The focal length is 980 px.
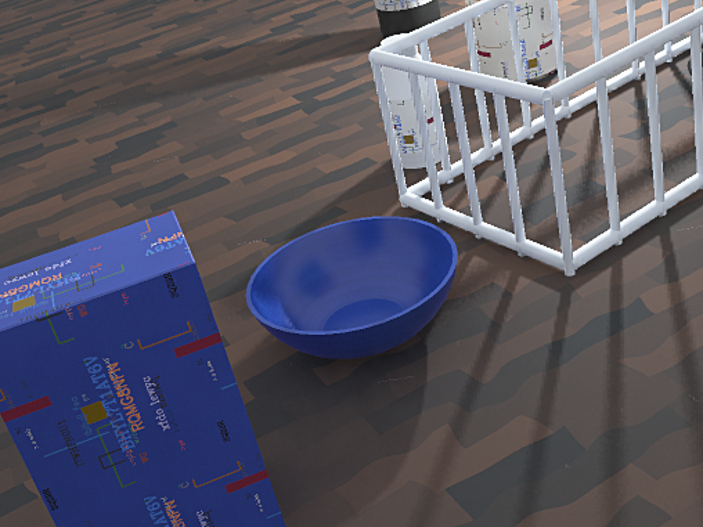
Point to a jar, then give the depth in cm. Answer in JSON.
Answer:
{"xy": [498, 29], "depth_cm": 94.8}

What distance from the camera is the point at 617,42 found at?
3.350 ft

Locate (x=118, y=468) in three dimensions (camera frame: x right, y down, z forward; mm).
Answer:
(-111, 97, 471)

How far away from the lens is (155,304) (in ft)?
1.447

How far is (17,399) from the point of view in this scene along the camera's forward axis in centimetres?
43.9

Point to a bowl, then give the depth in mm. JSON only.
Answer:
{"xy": [354, 285], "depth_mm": 700}

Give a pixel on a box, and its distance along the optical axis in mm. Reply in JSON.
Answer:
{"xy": [123, 405], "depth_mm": 458}

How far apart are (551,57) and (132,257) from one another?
63.1 centimetres

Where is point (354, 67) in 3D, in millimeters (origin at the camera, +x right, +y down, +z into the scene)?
(4, -229, 1133)

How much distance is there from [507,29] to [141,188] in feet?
1.276

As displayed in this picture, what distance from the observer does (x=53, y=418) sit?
44.9 cm

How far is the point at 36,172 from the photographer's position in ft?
3.477

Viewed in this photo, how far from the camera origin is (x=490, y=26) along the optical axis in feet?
3.120

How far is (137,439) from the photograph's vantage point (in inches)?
18.42

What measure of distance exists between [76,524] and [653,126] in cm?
45.0

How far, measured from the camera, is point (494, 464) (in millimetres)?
528
